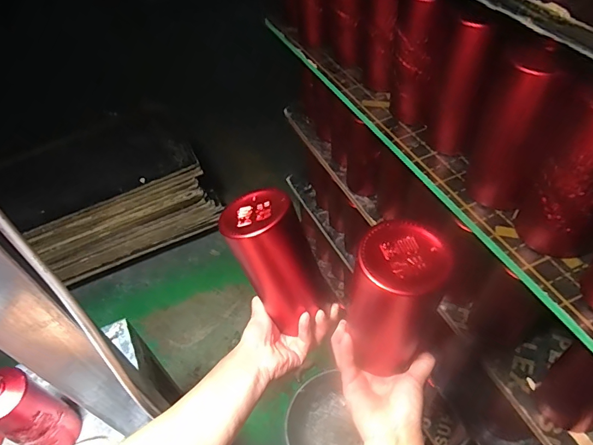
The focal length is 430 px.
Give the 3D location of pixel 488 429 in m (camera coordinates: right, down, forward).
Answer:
(0.370, 0.402, 0.809)

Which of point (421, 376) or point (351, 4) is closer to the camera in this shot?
point (421, 376)

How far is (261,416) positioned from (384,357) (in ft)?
3.354

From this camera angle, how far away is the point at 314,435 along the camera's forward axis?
1241 millimetres

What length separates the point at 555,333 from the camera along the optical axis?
65.5 cm

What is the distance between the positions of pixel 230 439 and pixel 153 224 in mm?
1368

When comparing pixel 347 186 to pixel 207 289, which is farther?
pixel 207 289

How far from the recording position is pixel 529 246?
49.8 centimetres

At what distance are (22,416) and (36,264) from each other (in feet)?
1.418

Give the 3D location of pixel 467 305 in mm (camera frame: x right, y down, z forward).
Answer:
(277, 137, 700)

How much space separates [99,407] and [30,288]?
0.212 meters

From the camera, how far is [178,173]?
159.7cm

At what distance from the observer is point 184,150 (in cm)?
167.3

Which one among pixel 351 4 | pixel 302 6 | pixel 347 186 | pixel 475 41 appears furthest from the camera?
pixel 347 186

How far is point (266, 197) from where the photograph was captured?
0.477 meters

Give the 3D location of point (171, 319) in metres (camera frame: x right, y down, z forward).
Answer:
(-0.496, 0.384, 1.638)

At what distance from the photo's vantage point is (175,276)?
183.2 centimetres

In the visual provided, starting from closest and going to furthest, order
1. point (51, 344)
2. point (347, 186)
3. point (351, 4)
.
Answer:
point (51, 344) → point (351, 4) → point (347, 186)

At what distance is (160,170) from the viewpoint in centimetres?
164.5

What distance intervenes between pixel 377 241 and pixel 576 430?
43.1cm

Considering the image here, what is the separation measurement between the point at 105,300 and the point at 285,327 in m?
1.441

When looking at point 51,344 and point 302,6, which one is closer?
point 51,344

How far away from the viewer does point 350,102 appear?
0.727 metres
